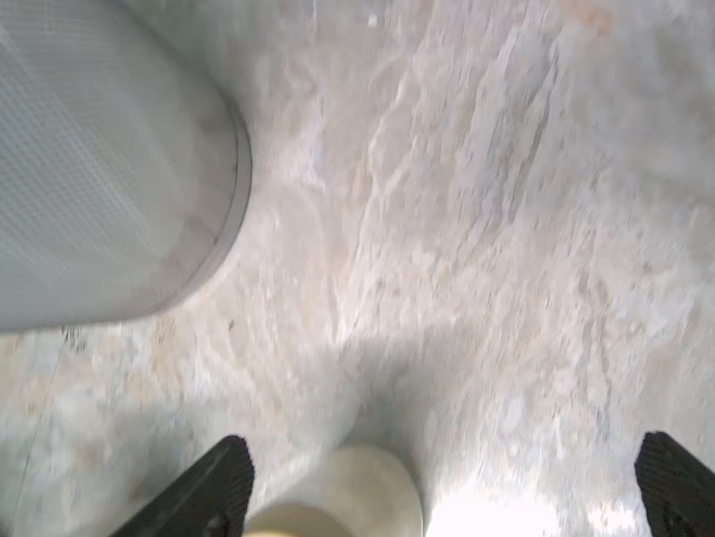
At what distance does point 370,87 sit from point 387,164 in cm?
6.4

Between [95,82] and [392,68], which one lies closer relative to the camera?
[95,82]

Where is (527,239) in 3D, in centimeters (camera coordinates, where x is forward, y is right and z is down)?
(26.1, 12.3, -1.9)

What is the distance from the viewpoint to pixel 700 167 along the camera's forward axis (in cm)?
22.4

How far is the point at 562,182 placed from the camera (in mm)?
256

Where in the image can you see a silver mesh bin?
(21,129)

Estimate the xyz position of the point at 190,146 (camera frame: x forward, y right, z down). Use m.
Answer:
(0.287, -0.109, -0.078)

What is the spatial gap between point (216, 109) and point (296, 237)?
0.350ft

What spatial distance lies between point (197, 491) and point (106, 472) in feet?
1.078

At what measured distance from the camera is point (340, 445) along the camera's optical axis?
297 mm

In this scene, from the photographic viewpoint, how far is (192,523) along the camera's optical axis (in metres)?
0.091

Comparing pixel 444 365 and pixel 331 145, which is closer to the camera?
pixel 444 365

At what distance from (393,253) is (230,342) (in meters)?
0.144

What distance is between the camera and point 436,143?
29.0 centimetres

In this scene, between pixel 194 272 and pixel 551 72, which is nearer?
pixel 551 72

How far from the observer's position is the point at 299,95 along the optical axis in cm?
33.5

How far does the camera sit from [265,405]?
0.321 metres

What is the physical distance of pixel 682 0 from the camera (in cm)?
23.2
